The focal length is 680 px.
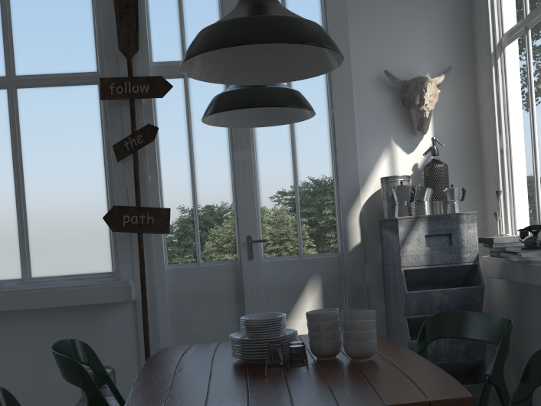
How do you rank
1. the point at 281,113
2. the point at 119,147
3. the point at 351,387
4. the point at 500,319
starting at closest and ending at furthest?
the point at 351,387, the point at 500,319, the point at 281,113, the point at 119,147

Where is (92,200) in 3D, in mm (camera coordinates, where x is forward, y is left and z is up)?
(4813, 1234, 15)

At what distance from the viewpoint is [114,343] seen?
185 inches

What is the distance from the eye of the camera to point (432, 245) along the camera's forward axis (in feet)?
13.7

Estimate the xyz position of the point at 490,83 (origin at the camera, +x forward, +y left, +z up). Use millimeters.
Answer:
(4609, -1495, 816)

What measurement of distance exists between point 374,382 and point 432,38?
3225mm

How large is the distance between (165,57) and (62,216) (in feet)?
4.34

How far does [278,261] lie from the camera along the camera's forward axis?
4.81m

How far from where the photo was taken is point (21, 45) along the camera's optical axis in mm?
4853

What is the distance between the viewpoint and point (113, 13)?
4.81 metres

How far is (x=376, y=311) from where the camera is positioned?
15.7 feet

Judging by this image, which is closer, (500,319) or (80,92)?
(500,319)

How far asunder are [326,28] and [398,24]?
510 mm

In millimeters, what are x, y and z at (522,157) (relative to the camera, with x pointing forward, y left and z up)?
(4281, -1607, 292)

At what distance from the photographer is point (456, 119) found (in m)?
4.86

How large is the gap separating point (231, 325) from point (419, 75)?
7.30ft

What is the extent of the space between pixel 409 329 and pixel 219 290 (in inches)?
53.6

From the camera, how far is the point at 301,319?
479cm

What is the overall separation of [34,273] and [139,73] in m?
1.56

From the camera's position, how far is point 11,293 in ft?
14.9

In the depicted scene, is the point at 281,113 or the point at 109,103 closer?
the point at 281,113

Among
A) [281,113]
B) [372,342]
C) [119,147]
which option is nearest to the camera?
[372,342]

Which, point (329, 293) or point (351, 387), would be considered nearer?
point (351, 387)
